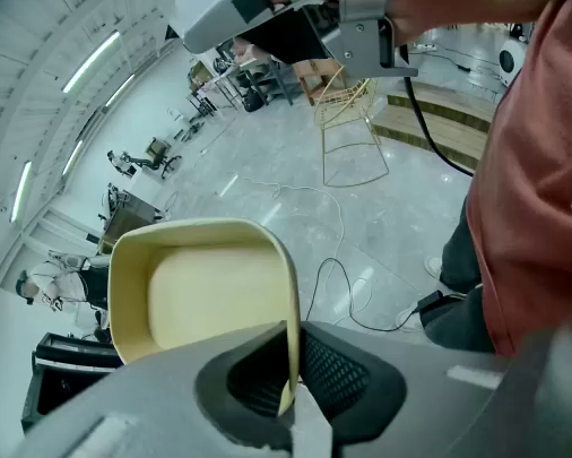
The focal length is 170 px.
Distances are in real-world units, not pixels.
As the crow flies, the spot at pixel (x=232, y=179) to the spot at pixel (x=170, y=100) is 191.6 in.
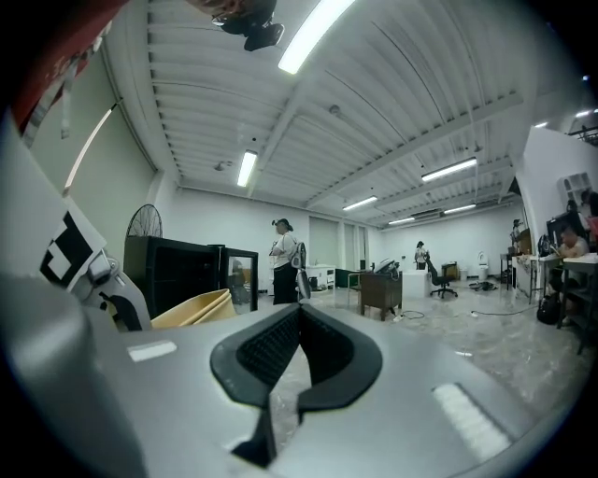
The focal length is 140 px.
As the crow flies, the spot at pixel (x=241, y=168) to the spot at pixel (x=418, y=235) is 230.8 in.
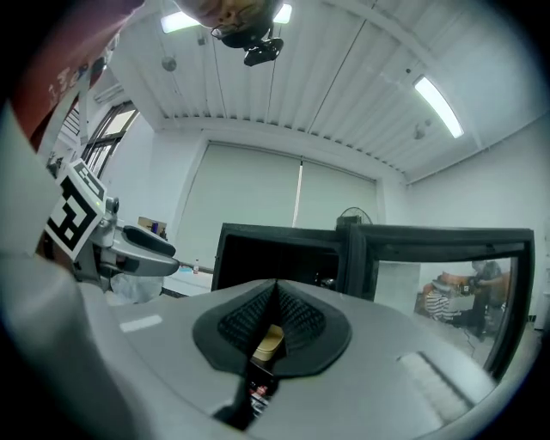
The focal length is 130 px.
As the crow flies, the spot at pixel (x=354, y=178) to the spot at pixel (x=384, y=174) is 28.0 in.
